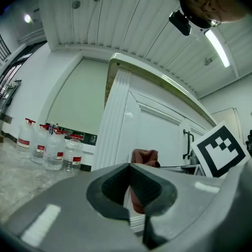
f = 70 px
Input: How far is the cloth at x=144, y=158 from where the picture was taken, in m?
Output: Estimated at 0.160 m.
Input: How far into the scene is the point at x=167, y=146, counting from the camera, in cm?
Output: I'd say 23.0 cm.
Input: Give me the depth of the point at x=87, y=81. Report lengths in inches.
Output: The point at x=87, y=81 sits about 55.5 in away.
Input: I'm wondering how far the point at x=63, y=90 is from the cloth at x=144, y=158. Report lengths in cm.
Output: roughly 193.2 cm
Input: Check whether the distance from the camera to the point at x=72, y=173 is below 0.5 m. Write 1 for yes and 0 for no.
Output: 0
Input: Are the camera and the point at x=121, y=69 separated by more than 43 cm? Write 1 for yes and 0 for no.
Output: 0
